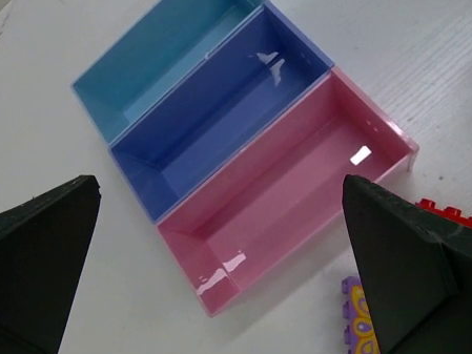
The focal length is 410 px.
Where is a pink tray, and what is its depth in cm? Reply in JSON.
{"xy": [275, 195], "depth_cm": 33.2}
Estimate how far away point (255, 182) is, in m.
0.33
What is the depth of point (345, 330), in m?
0.27
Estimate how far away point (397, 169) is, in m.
0.25
